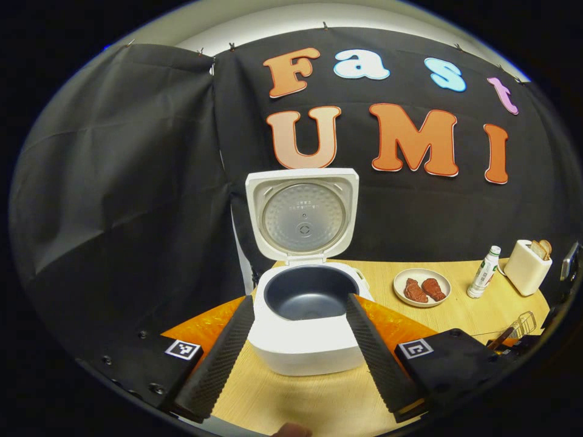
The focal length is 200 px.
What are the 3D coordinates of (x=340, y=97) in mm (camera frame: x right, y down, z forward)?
(191, -547, 611)

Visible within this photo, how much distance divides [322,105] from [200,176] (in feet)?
2.07

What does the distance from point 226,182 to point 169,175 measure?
1.211 ft

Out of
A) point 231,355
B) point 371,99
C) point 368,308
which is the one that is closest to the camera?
point 231,355

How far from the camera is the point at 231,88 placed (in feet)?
2.52

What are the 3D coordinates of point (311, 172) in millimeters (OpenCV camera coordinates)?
(41, -105, 381)

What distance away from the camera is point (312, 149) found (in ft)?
2.46

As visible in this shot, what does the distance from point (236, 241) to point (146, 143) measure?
2.491ft

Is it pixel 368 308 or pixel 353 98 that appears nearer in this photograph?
pixel 368 308

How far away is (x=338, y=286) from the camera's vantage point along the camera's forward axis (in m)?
0.45

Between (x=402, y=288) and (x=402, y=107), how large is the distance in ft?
2.40

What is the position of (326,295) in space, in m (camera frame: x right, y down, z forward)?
(0.093, 0.236, 0.477)

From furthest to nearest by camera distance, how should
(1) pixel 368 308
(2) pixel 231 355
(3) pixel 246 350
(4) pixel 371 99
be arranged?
1. (4) pixel 371 99
2. (3) pixel 246 350
3. (1) pixel 368 308
4. (2) pixel 231 355

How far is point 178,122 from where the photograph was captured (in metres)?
0.62

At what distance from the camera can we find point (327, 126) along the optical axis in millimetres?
683

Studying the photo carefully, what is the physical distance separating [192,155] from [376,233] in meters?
0.88

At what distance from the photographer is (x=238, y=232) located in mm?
1069

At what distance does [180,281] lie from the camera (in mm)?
669

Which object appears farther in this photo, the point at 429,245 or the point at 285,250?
the point at 429,245

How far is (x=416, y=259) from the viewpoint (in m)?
0.69

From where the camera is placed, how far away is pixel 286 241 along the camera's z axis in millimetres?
483

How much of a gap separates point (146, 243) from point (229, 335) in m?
0.64

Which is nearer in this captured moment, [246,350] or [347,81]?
[246,350]
